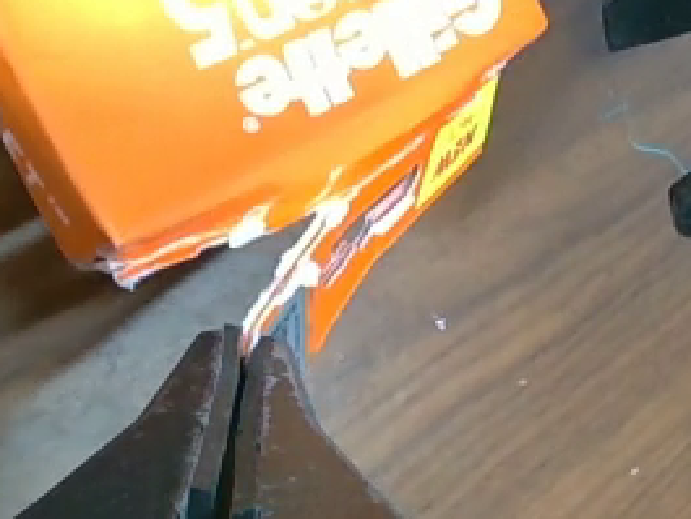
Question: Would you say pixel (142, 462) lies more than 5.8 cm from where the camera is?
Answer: yep

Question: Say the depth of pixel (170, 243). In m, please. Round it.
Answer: approx. 0.15 m

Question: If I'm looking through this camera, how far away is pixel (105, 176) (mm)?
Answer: approx. 145 mm

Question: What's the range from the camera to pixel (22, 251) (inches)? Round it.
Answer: approx. 7 in

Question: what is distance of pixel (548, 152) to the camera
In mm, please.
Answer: approx. 264 mm

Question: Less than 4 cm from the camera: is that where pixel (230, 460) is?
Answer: nope

